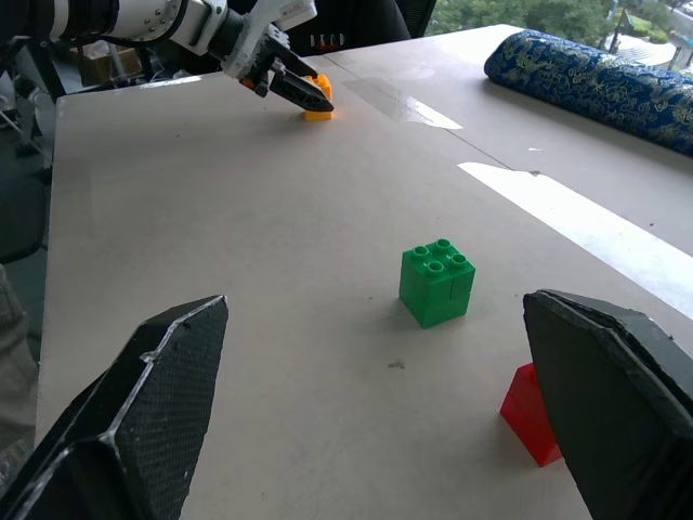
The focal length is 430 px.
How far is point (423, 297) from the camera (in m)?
0.235
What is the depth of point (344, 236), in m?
0.317
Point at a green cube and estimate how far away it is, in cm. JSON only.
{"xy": [436, 278], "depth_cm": 22.8}
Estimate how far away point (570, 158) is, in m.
0.404
